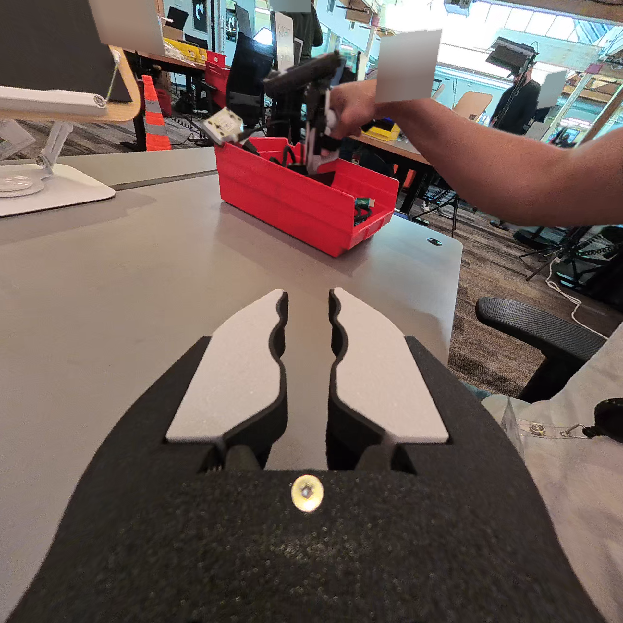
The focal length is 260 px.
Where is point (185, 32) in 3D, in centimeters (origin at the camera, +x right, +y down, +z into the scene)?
(-228.5, -505.6, 473.9)

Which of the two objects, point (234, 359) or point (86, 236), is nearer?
point (234, 359)

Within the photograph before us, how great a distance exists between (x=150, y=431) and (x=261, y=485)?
0.033 metres

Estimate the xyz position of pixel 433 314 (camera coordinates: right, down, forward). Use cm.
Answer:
(17.7, 0.4, 37.9)

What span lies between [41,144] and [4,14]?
9.583ft

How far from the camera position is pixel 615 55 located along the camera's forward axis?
438.6cm

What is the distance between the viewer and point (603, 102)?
4.600 m

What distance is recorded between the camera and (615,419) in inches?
7.78

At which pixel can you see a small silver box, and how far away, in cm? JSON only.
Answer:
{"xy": [224, 126], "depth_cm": 43.1}

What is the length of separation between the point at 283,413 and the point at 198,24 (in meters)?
7.397

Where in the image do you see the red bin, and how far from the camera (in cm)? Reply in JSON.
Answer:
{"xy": [286, 205], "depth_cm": 42.8}

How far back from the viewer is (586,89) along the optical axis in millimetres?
4602

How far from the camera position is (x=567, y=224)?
339 millimetres

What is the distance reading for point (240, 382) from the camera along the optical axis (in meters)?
0.076

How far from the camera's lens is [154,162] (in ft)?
1.896

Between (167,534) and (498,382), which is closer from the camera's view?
(167,534)

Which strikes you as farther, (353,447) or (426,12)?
(426,12)

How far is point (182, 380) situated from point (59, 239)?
378mm

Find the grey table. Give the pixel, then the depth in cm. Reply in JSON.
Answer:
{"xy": [101, 320], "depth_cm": 24.7}

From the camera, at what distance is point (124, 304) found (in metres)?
0.266
